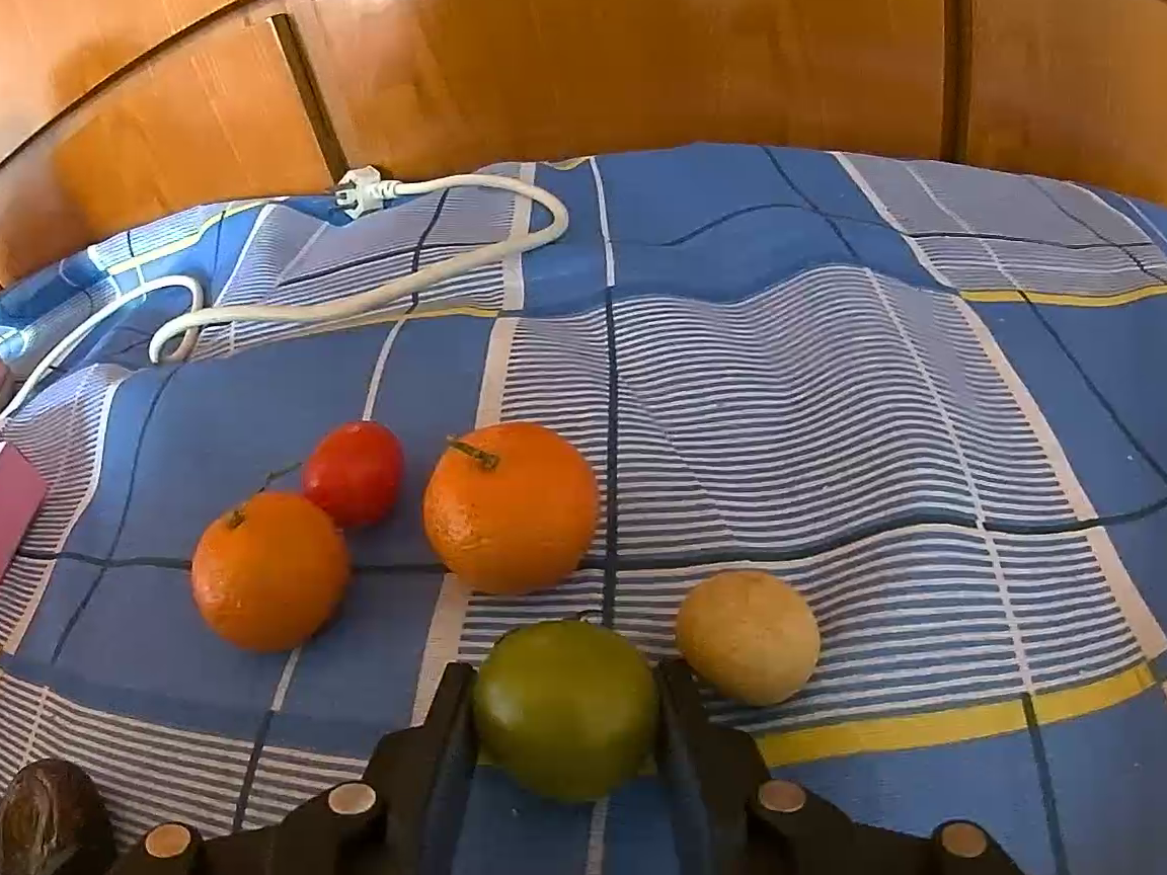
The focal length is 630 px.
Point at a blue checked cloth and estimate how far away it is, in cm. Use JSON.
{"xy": [1063, 471], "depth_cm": 13.2}
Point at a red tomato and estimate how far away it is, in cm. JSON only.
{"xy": [354, 471], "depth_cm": 15.5}
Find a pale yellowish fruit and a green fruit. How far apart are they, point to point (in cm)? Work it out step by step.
Pale yellowish fruit: at (748, 631), depth ≈ 10.5 cm
Green fruit: at (562, 691), depth ≈ 9.8 cm
Difference across the image ≈ 3.3 cm
Depth difference = 10.5 − 9.8 = 0.7 cm
Straight-line distance = √(difference across the image² + depth difference²) = √(3.3² + 0.7²) = 3.4 cm
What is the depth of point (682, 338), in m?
0.189
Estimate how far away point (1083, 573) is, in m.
0.112
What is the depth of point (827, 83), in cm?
27.3
